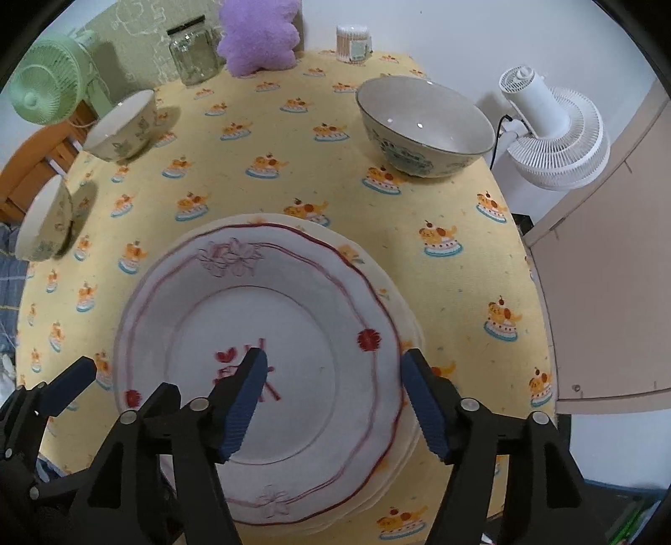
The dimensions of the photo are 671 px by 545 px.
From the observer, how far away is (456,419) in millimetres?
65

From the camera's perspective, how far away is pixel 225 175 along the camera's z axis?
0.747ft

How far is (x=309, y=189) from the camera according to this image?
219mm

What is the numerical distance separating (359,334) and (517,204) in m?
1.18

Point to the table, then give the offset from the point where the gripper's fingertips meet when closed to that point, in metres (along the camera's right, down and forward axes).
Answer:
(293, 184), offset (-0.038, -0.130, 0.092)

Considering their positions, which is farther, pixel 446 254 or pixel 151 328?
pixel 446 254

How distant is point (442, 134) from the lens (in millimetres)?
212

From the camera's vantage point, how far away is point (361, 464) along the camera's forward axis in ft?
0.35

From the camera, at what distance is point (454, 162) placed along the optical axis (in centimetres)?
16.2

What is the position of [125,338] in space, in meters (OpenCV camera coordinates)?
(-0.135, 0.033, 0.125)

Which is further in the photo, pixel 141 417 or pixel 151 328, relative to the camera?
pixel 151 328

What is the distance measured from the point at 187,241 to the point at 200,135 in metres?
0.21

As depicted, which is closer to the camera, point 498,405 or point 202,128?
point 498,405

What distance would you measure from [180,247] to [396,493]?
224 millimetres

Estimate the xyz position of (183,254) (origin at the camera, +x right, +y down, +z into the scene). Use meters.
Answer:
(-0.095, -0.021, 0.144)

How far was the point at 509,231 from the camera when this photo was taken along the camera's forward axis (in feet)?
0.69

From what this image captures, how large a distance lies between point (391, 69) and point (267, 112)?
0.779 feet

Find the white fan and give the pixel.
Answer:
(553,130)

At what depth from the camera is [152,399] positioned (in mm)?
91
